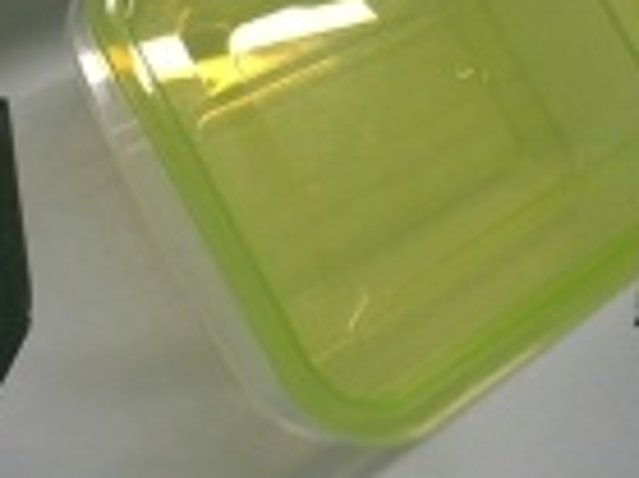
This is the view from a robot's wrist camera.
point (333,172) distance from the container at (416,103) - 0.03 m
closer: the container at (416,103) or point (108,135) - point (108,135)
farther object (point (576,287) | point (333,172)) - point (333,172)
measured depth of point (549,438) - 0.26 m
point (333,144) / point (549,438) distance - 0.09 m
point (333,144) camera range - 0.25 m
3D dist point (108,135) to point (186,103) - 0.02 m
viewer distance to point (521,103) - 0.28 m
